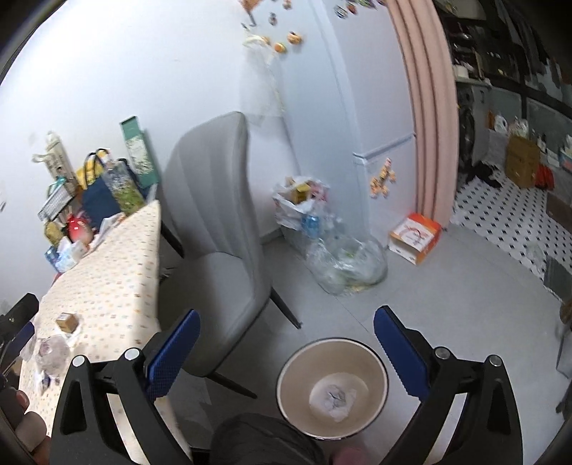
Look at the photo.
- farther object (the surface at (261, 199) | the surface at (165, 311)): surface at (261, 199)
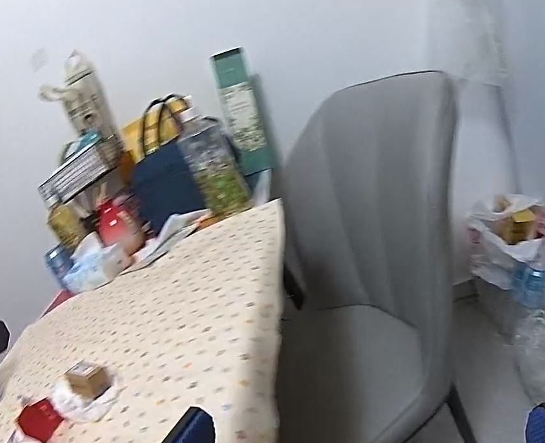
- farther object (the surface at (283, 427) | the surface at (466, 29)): surface at (466, 29)
